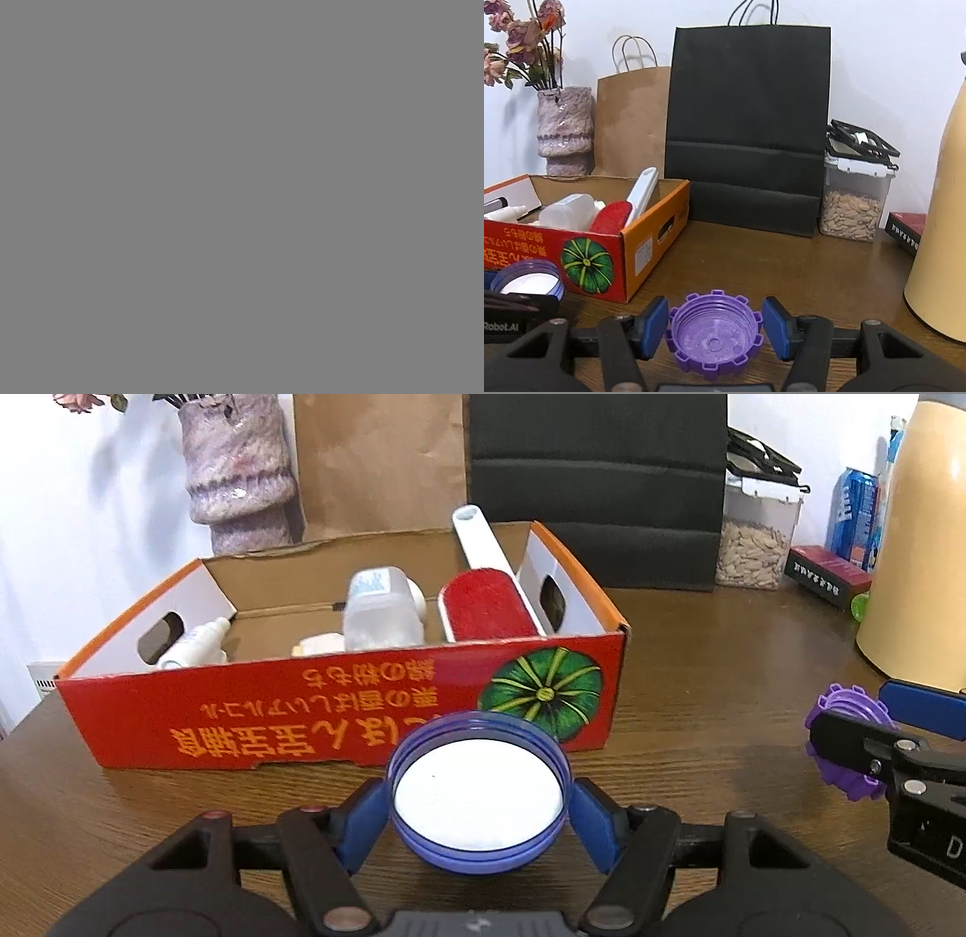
<question>How far into the scene is the notched purple cap at (715, 332), counting from the camera in mm? A rough figure will do.</question>
<answer>~141 mm</answer>
<question>Of point (943, 196) and point (702, 16), which has the smaller depth?</question>
<answer>point (943, 196)</answer>
<question>In this picture, how far from the camera is point (910, 106) in mm? A rough figure will do.</question>
<answer>~456 mm</answer>
<question>Out of point (798, 370) and point (947, 77), which one is the farther away?</question>
<answer>point (947, 77)</answer>
<question>Find the real distance, not the image one, between point (943, 196) and the notched purple cap at (715, 332). In mm, please. A rough figure will do.</question>
<answer>~245 mm</answer>
<question>how far away is point (905, 220) from the camera in this shot
In mm, please. A rough figure will do.</question>
<answer>~432 mm</answer>
<question>I need the actual distance from point (702, 16) to point (947, 77), not the on-screen one. In mm, please. A rough figure will do.</question>
<answer>~488 mm</answer>
<question>the depth at point (796, 211) in mm? A rough figure will do.</question>
<answer>~440 mm</answer>
